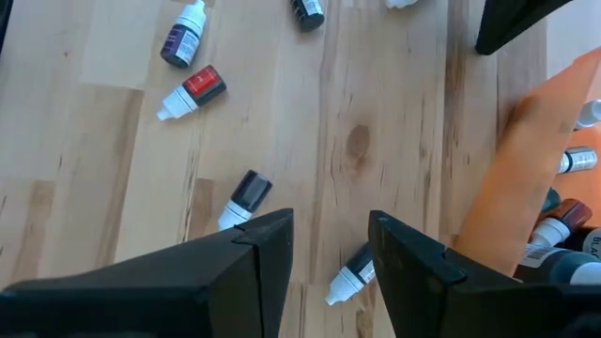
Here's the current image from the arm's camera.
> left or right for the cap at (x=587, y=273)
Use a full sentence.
To line up with the cap at (x=587, y=273), the gripper must shift right.
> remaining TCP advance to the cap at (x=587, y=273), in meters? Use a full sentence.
Along the tool axis, the cap at (x=587, y=273) sits beyond the tool tip by 0.016 m.
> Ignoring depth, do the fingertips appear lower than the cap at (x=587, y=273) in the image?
No.
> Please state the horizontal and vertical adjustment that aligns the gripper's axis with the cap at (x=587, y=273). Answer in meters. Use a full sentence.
Aligning the claw with the cap at (x=587, y=273) in the gripper's frame takes 0.116 m to the right and 0.036 m down.
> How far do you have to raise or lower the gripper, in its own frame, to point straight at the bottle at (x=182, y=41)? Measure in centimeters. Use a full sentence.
The gripper's vertical error to the bottle at (x=182, y=41), expressed in its own frame, is 6.5 cm up.
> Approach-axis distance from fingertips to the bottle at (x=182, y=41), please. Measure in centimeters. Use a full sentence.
The approach depth from the fingertips to the bottle at (x=182, y=41) is about 11.8 cm.
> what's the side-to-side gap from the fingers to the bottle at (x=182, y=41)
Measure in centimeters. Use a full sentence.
Centering the tool tip on the bottle at (x=182, y=41) calls for a sideways translation of 9.2 cm to the left.
